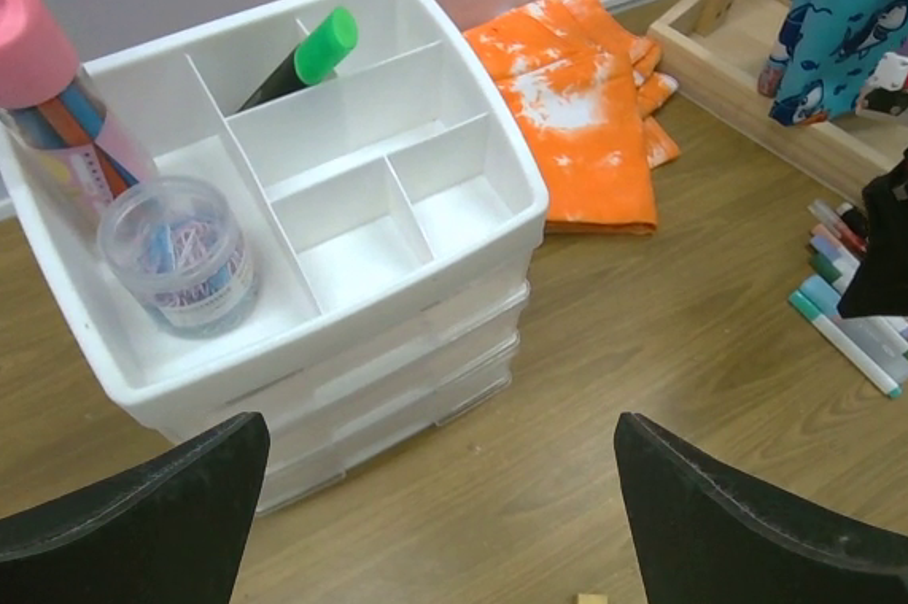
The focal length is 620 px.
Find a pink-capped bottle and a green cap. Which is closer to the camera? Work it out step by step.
Pink-capped bottle: at (13, 54), depth ≈ 23.4 cm
Green cap: at (331, 42), depth ≈ 29.6 cm
Depths: 23.4 < 29.6
Closer: pink-capped bottle
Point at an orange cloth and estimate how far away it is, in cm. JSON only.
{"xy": [579, 81], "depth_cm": 62.5}
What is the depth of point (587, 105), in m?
0.627
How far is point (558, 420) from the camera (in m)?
0.517
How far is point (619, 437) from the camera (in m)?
0.151
